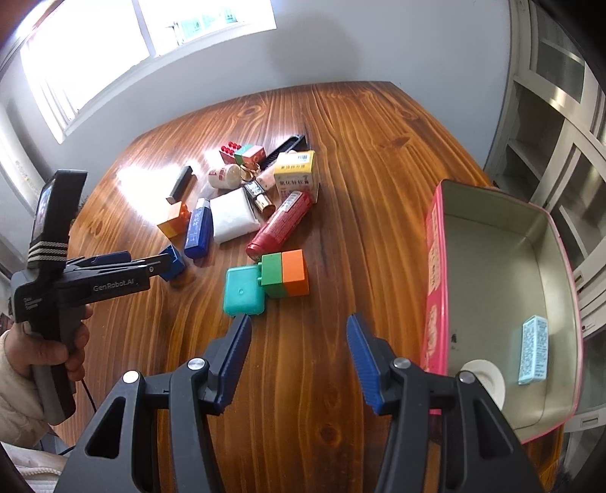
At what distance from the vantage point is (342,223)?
260mm

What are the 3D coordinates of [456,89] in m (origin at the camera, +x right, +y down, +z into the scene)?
(0.620, -0.669, 0.569)

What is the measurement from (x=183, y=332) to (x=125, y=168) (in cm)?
59.6

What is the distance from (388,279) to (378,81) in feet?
2.33

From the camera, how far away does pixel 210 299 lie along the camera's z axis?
234mm

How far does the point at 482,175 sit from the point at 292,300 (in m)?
0.36

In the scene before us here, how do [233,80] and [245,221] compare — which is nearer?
[245,221]

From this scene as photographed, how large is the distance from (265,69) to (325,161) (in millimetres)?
585

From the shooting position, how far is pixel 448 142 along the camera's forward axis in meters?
0.33

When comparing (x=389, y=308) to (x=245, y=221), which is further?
(x=245, y=221)

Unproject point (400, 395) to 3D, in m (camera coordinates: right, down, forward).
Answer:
(0.035, 0.046, 0.064)

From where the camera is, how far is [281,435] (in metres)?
0.15

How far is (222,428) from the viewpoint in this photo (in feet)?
0.53

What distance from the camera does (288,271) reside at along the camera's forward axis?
20.2cm

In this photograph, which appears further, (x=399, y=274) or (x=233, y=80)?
(x=233, y=80)

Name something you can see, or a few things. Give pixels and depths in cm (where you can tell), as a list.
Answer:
- pale blue box [533, 350]
- tin [434, 273]: 18.2 cm
- white round lid [489, 379]
- teal case [242, 290]: 21.6 cm

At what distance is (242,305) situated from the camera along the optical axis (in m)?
0.21

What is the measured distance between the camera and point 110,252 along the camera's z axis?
1.035ft
